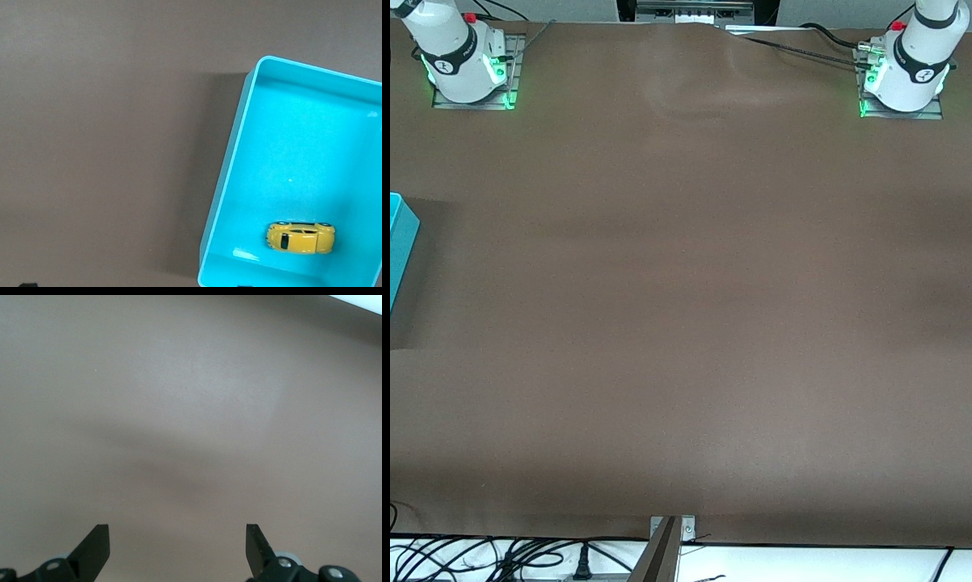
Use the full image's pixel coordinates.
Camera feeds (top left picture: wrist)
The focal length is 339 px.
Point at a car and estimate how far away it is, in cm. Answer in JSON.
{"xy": [300, 237], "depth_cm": 51.4}
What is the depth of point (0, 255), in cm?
58.2
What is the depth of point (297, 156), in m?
0.526
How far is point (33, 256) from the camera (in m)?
0.580
